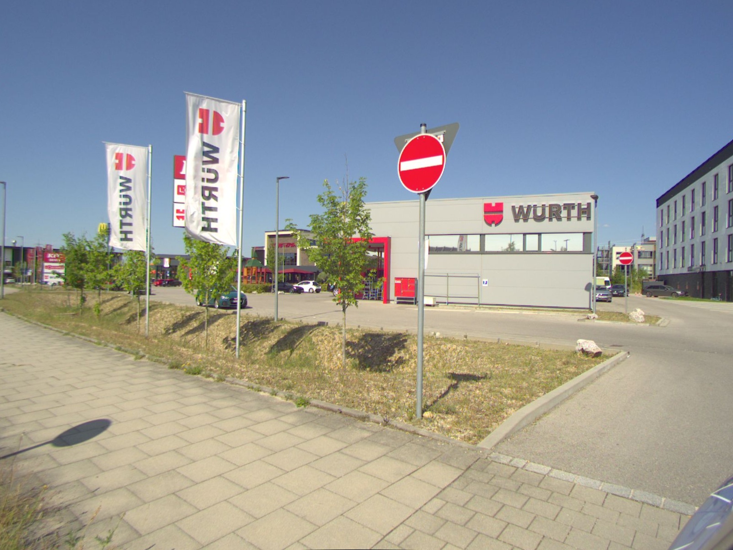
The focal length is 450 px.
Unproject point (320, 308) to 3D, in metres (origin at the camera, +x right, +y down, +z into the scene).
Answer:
(-2.60, 1.84, 26.04)

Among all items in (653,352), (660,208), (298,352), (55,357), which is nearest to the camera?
(55,357)

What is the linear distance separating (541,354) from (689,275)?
5877 cm

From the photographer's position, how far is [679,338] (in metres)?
14.3

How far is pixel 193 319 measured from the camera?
23030 millimetres

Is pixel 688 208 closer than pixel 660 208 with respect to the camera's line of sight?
Yes

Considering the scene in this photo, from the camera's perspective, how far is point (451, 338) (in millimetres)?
13551

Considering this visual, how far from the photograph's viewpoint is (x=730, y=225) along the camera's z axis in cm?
4364

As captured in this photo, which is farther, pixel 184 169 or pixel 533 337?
pixel 533 337

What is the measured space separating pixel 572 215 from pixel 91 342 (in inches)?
989

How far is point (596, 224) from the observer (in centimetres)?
2605

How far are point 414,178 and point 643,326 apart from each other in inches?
639

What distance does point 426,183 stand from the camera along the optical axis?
4.77 metres

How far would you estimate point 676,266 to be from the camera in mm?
62220

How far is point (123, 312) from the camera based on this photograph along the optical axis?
31.5 meters

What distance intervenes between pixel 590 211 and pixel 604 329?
1179 centimetres

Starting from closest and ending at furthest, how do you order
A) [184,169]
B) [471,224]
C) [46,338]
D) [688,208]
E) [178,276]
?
[46,338]
[184,169]
[178,276]
[471,224]
[688,208]

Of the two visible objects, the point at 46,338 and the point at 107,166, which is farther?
the point at 107,166

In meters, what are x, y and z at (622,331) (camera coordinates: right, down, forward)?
(8.96, 1.88, 16.03)

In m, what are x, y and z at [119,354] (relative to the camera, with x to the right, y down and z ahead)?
(-4.30, 1.33, 7.88)

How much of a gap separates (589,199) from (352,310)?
587 inches

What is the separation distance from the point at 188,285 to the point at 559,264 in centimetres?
2067

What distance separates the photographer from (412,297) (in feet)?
98.9
